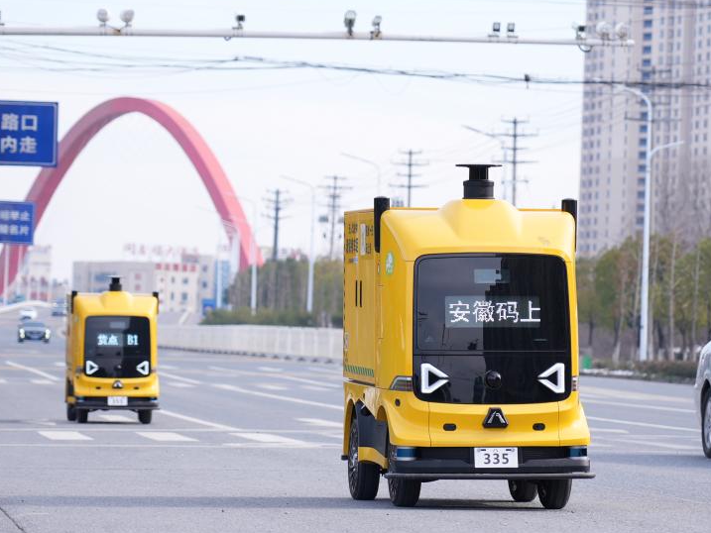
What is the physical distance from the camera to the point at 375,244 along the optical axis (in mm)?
13525

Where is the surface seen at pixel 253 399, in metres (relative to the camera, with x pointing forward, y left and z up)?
(40.55, 2.27, -2.97)

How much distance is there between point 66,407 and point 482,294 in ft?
67.0

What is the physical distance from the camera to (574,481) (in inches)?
651

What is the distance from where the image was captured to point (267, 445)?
2336 centimetres

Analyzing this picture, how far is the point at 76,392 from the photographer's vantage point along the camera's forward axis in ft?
99.6

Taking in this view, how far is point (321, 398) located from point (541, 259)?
28.5m

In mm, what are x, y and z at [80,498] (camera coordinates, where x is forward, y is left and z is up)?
(14326, 2157, -1827)

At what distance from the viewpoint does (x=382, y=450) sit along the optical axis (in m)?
13.3

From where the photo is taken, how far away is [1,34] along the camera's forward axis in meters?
29.2

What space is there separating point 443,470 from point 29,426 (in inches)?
635

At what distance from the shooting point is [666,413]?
113 feet

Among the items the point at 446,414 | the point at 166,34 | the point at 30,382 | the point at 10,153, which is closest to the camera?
the point at 446,414

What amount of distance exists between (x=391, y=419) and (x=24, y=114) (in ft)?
90.5

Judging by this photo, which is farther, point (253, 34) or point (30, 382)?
point (30, 382)

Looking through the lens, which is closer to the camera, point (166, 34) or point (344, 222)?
point (344, 222)

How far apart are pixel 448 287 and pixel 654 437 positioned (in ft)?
43.6

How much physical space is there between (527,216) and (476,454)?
1829mm

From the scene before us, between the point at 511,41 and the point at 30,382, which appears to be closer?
the point at 511,41

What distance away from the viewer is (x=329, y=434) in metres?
26.5

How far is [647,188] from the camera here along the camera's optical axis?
68833 millimetres

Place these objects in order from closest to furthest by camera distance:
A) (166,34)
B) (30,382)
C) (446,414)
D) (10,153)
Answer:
(446,414) < (166,34) < (10,153) < (30,382)

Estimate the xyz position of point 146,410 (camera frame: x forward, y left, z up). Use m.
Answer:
(30.61, 3.51, -2.42)
